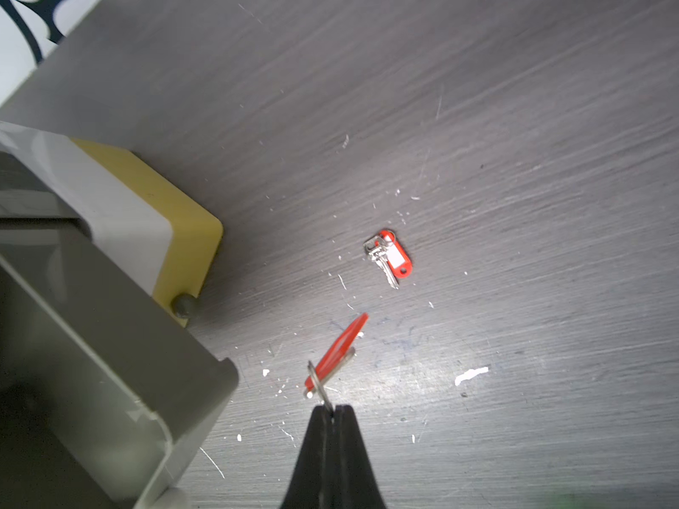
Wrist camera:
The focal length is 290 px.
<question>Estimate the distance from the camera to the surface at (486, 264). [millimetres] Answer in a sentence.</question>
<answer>Its depth is about 260 mm.</answer>
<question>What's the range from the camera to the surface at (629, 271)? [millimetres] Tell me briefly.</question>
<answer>About 225 mm from the camera.</answer>
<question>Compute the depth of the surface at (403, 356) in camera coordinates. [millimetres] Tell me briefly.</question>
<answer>Somewhere near 296 mm.</answer>
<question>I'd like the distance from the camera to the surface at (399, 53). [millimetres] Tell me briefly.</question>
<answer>About 267 mm.</answer>
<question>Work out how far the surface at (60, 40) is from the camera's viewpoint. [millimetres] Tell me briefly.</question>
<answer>Maybe 435 mm.</answer>
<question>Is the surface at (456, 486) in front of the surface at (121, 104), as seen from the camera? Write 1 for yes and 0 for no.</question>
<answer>1</answer>
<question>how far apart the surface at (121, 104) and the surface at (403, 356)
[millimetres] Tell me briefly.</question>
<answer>Looks like 486 mm.</answer>
